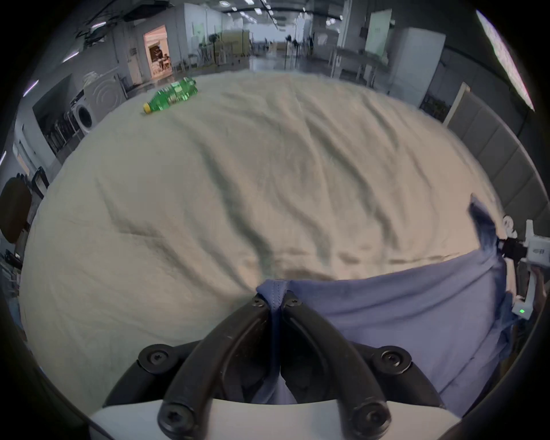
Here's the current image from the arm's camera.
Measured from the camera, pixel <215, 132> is 19 centimeters away.
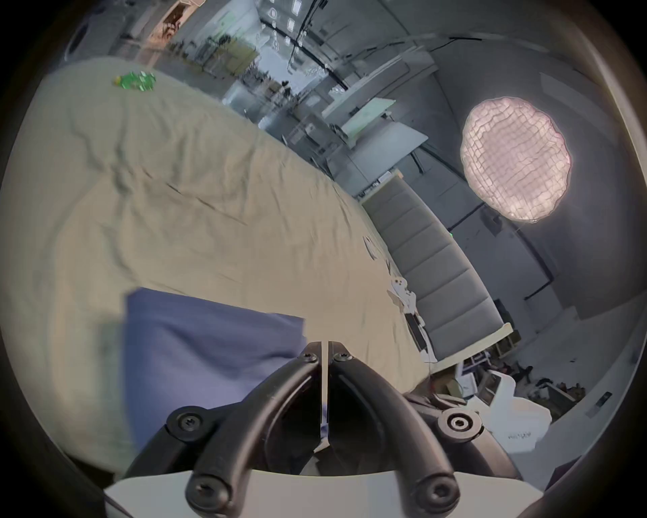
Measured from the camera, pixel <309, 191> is 72 centimeters away.
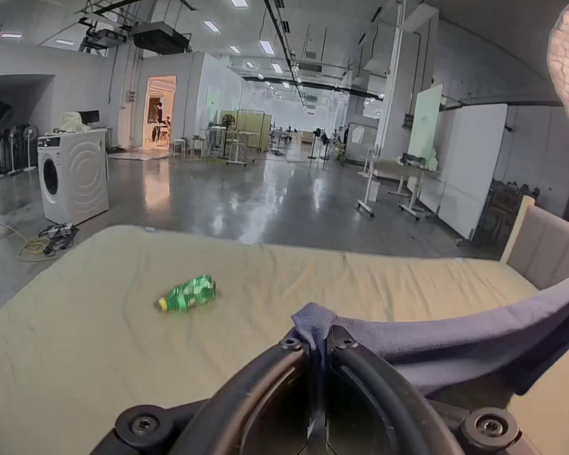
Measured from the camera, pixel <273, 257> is 85 centimeters away.
